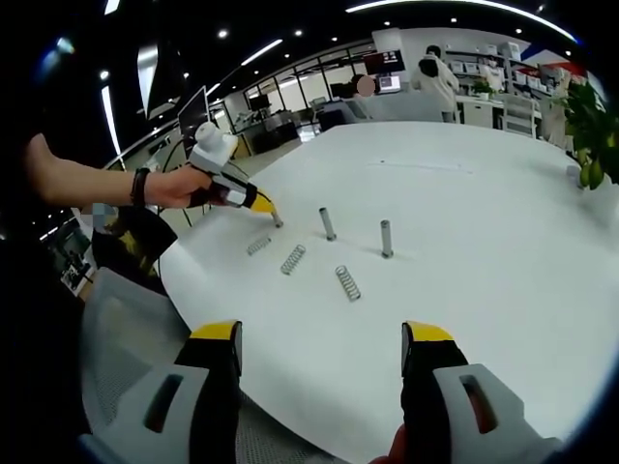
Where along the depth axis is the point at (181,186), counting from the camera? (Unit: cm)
Roughly 27.1 cm from the viewpoint.
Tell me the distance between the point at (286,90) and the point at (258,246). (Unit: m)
approx 6.208 m
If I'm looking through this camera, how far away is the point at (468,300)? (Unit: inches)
Somewhere near 7.3 in.
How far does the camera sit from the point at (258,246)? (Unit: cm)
Roughly 38.2 cm.
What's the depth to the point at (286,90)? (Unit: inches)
Estimated at 189.5 in.
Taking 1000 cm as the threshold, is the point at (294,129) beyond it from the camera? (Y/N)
N
